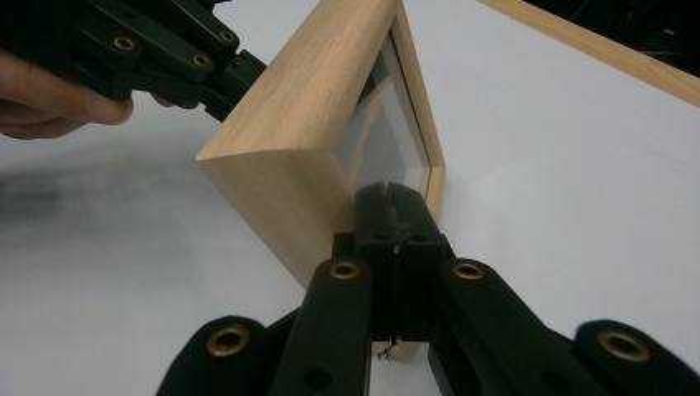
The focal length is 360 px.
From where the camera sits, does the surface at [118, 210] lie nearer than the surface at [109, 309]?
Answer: No
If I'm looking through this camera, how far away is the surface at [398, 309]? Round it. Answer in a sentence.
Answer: Measured from the camera, the surface at [398, 309] is 8 centimeters away.
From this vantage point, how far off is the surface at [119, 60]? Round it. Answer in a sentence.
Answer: The camera is separated from the surface at [119, 60] by 10 centimeters.
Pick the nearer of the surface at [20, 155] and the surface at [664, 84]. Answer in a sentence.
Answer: In the comparison between the surface at [20, 155] and the surface at [664, 84], the closer to the camera is the surface at [20, 155].
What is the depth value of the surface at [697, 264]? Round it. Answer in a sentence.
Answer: The distance between the lens and the surface at [697, 264] is 19 centimeters.
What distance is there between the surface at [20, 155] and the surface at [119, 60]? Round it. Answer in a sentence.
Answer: The actual distance between the surface at [20, 155] and the surface at [119, 60] is close to 21 centimeters.
